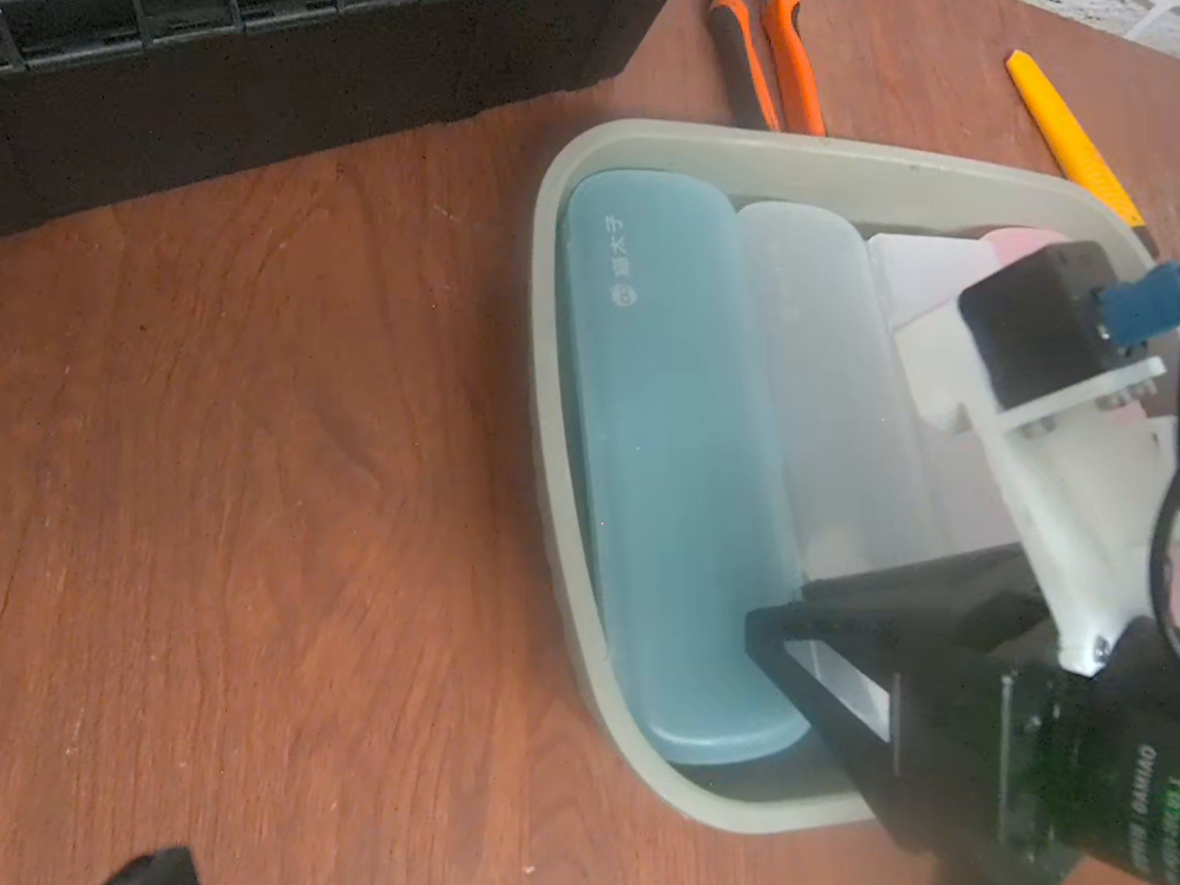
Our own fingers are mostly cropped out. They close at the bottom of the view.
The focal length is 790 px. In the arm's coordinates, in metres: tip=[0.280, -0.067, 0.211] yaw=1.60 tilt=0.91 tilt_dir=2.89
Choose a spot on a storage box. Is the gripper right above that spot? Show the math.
Storage box: pixel (548, 430)
Going straight down, the gripper lands at: (379, 806)
Offset right in the image ≈ 0.039 m
Offset up in the image ≈ 0.110 m
Image right, in the arm's axes = (cos(yaw), sin(yaw)) = (cos(1.60), sin(1.60)) = (-0.029, 1.000)
Image up, in the arm's axes = (-sin(yaw), cos(yaw)) = (-1.000, -0.029)
Move = offset right * image right + offset up * image up = 0.039 * (-0.029, 1.000) + 0.110 * (-1.000, -0.029) = (-0.111, 0.036) m
New position = tip + move = (0.280, -0.067) + (-0.111, 0.036) = (0.169, -0.031) m
Length of the move = sqrt((-0.111)^2 + 0.036^2) = 0.117 m
Lined up (within 0.02 m)? 0.117 >= 0.02, so no
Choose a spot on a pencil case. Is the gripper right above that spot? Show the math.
Pencil case: pixel (664, 478)
Going straight down, the gripper lands at: (379, 806)
Offset right in the image ≈ 0.098 m
Offset up in the image ≈ 0.110 m
Image right, in the arm's axes = (cos(yaw), sin(yaw)) = (cos(1.60), sin(1.60)) = (-0.029, 1.000)
Image up, in the arm's axes = (-sin(yaw), cos(yaw)) = (-1.000, -0.029)
Move = offset right * image right + offset up * image up = 0.098 * (-0.029, 1.000) + 0.110 * (-1.000, -0.029) = (-0.113, 0.095) m
New position = tip + move = (0.280, -0.067) + (-0.113, 0.095) = (0.167, 0.028) m
Length of the move = sqrt((-0.113)^2 + 0.095^2) = 0.148 m
Lined up (within 0.02 m)? 0.148 >= 0.02, so no
